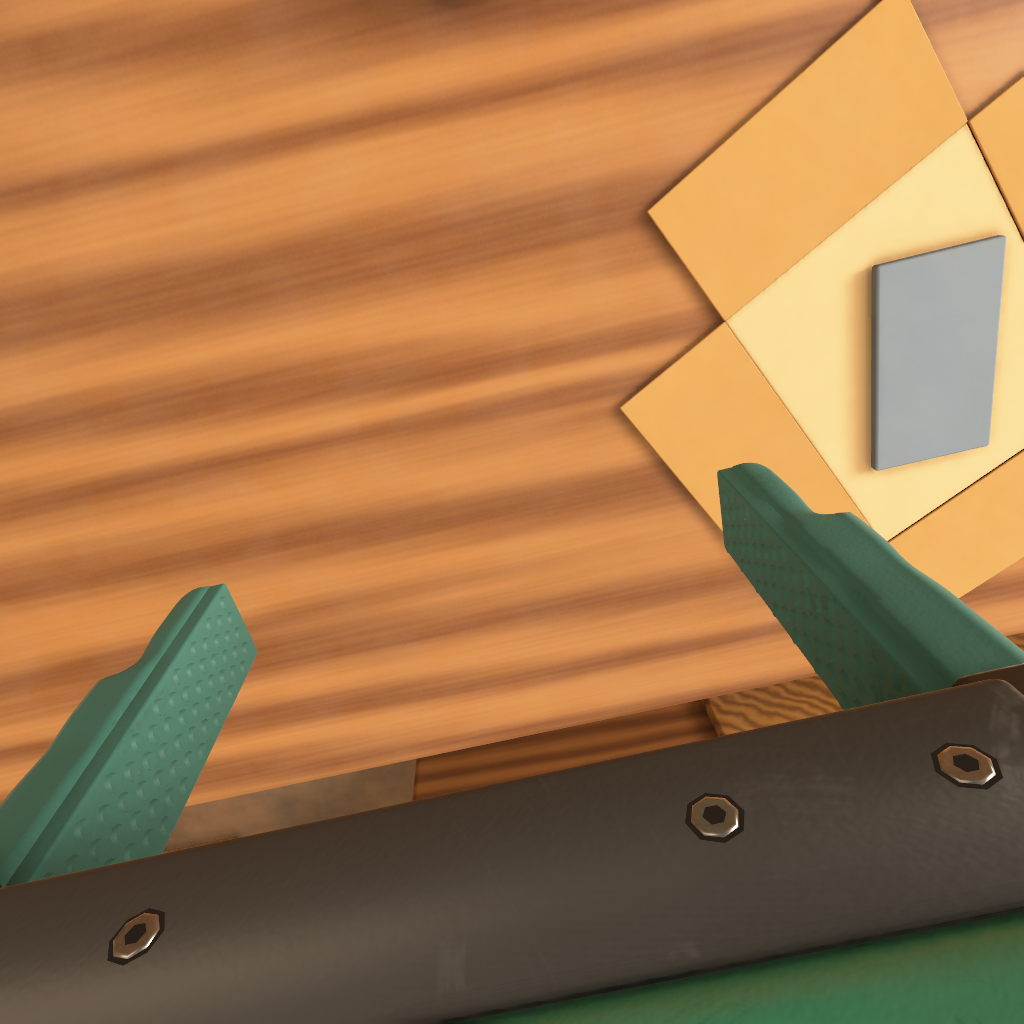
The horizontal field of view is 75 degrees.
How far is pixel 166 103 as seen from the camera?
0.366 meters

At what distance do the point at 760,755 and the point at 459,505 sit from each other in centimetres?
42.1

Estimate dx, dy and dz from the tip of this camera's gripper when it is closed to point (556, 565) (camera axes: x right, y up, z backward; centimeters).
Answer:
(4.1, -2.8, -34.9)

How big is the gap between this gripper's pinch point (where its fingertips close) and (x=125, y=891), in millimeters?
97

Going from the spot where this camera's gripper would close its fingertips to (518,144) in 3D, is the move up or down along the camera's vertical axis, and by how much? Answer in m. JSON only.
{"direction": "up", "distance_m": 0.222}

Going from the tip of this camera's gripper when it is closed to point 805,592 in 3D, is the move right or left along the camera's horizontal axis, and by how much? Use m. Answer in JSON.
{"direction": "right", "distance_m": 0.056}

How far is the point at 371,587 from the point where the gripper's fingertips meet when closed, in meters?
0.365

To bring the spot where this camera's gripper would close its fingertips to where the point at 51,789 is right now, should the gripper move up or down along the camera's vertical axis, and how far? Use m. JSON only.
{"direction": "down", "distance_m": 0.028}

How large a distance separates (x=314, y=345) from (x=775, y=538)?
1.208ft

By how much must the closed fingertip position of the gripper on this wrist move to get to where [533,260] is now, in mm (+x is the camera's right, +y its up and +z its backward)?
(21, 166, -258)

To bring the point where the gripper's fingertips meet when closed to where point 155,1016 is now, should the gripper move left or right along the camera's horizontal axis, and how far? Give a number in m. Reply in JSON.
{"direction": "left", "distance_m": 0.019}

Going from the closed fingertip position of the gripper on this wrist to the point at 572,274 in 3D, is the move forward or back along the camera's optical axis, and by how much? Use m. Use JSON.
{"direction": "forward", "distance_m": 0.263}

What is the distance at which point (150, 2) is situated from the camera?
34.7cm

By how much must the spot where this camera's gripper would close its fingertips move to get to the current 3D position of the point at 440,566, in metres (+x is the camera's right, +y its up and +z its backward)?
(-0.045, -0.028, -0.344)

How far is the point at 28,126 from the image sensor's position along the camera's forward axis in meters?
0.367

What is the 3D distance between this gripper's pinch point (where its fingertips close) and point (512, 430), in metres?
0.311

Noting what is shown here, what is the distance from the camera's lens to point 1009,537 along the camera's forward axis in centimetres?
50.8

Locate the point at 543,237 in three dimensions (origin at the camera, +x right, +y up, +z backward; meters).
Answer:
(0.019, 0.166, -0.405)

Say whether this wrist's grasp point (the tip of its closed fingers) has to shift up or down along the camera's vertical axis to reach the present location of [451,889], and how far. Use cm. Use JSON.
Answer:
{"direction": "down", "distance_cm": 1.9}

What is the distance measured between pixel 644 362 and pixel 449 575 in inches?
8.13
